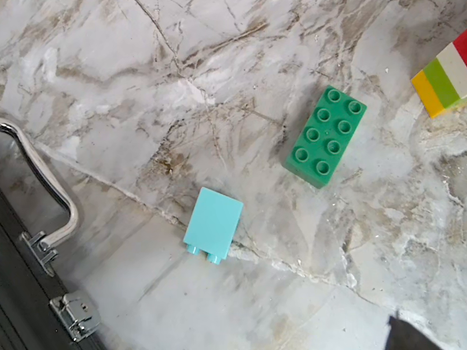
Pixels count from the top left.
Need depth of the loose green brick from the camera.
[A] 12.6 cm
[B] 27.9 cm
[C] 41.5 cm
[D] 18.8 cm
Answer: [B] 27.9 cm
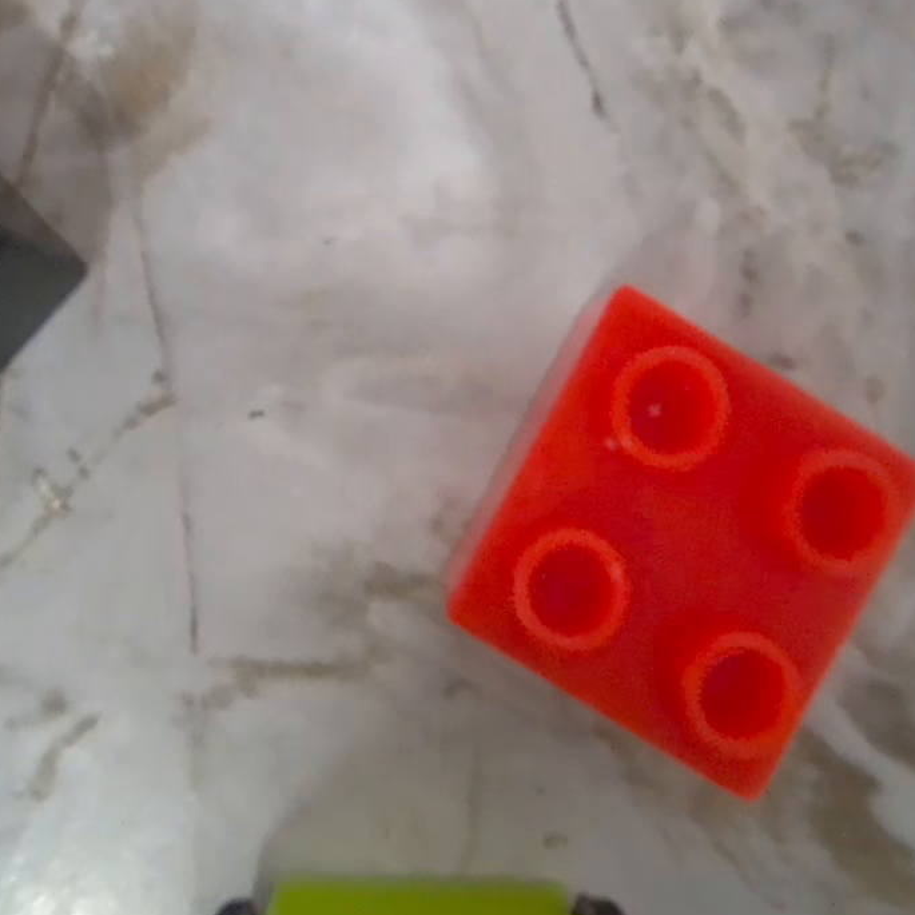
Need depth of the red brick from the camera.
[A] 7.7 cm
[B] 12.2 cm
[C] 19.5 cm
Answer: [A] 7.7 cm
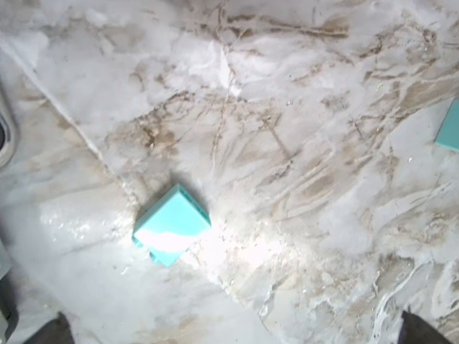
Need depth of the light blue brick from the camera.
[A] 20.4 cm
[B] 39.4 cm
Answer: [A] 20.4 cm
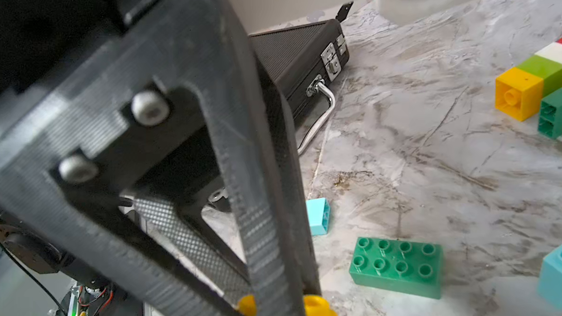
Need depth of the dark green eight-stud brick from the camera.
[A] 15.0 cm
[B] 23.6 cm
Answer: [B] 23.6 cm
